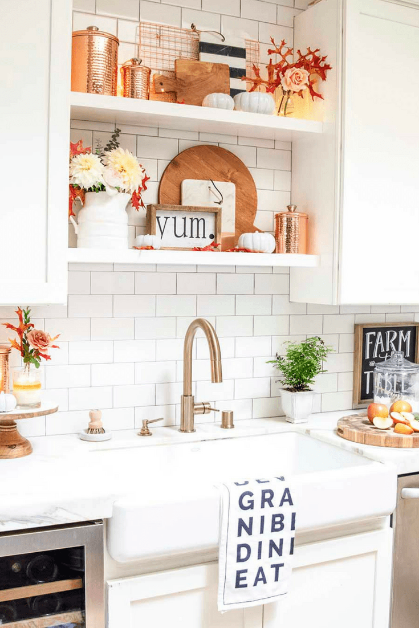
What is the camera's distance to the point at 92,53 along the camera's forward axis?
7.04 feet

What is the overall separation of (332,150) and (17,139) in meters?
1.14

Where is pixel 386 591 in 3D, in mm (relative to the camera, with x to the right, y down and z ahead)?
(575, 900, 2109)

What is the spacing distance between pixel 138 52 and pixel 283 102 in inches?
23.0

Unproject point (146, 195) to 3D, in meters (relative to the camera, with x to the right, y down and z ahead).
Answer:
(-0.24, -0.44, 2.42)

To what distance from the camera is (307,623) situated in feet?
6.50

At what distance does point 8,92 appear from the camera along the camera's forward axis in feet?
6.17

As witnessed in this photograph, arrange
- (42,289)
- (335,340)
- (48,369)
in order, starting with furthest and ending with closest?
(335,340) > (48,369) > (42,289)

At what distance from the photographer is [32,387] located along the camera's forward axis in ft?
6.71

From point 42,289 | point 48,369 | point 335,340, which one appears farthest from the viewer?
point 335,340

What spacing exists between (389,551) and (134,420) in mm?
1003

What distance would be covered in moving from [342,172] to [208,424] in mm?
1084

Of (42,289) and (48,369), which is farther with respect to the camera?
(48,369)

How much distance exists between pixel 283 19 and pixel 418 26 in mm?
528

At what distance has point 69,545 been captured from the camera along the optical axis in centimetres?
172

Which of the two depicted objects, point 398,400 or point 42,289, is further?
point 398,400

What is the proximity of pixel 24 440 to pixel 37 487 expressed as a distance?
1.11 ft

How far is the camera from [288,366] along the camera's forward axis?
8.49 feet

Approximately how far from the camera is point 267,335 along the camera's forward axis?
268 centimetres

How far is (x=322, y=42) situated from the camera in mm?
2459

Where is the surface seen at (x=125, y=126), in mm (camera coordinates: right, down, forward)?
(-306, -685, 2373)

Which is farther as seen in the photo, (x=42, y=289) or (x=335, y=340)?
(x=335, y=340)

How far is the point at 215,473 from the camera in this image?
2307mm
